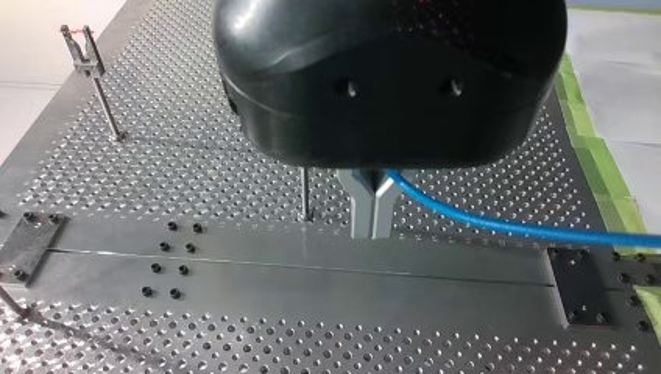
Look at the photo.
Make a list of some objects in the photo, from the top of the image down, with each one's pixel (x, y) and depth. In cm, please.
metal clamp: [89, 64]; 58.5 cm
metal post: [116, 133]; 67.1 cm
metal post: [306, 214]; 59.0 cm

